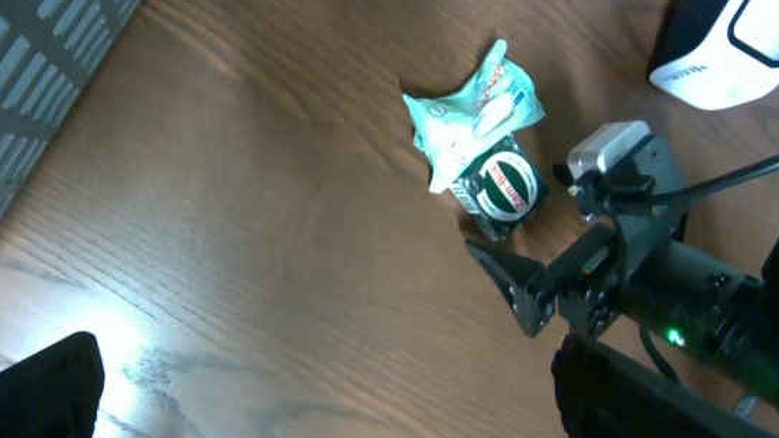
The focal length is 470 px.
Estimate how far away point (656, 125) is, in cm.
44.3
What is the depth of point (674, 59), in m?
0.410
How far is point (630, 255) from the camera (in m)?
0.272
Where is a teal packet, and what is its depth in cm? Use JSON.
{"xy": [467, 120], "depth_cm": 35.3}
